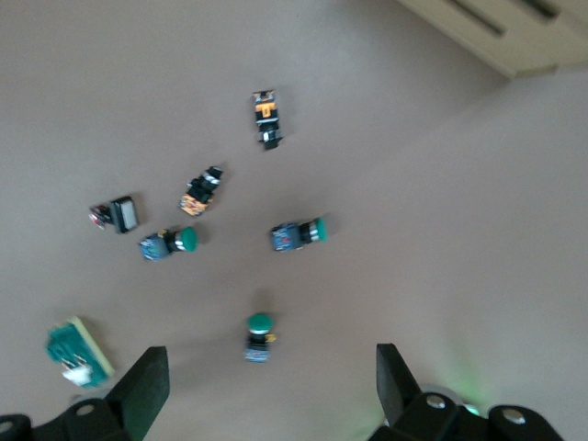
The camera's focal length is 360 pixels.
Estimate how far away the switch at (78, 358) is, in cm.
61.9
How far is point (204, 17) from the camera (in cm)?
46.4
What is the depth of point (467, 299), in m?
0.60
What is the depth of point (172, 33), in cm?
46.9
